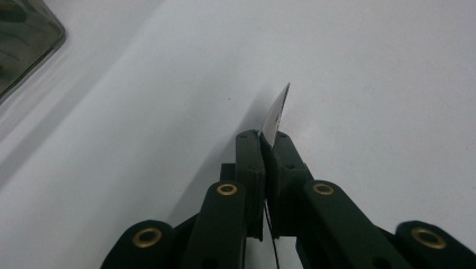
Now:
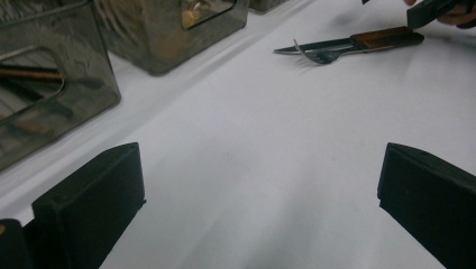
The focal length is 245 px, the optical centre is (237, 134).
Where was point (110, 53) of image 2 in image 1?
out of view
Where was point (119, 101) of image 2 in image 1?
[64, 36]
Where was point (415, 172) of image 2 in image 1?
on the gripper
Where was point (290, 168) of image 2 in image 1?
[308, 106]
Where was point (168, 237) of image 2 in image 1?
[173, 214]
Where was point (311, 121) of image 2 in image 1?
[330, 35]
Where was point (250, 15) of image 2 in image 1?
out of view
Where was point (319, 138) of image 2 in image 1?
[342, 58]
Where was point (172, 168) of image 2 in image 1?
[160, 126]
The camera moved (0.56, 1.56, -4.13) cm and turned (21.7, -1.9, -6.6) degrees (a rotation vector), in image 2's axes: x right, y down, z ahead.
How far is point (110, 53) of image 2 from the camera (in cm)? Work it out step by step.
Same point in image 1: out of view, so can't triangulate
Depth ~ 23.9 cm
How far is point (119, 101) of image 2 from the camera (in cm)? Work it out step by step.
Same point in image 1: (64, 36)
Lens distortion: small
Without the rotation = (64, 36) rotated by (-21.7, 1.9, 6.6) degrees = (96, 118)
Disparity in x = 96 - 119 = -23 px
Pixels from centre = 96 - 237 = -141 px
Depth = (focal length * move right - pixels from centre * move ahead) / disparity = (245 * 0.56 - (-141) * (-4.13)) / (-23) = (137.2 - 582.33) / (-23) = -445.13 / (-23) = 19.4 cm
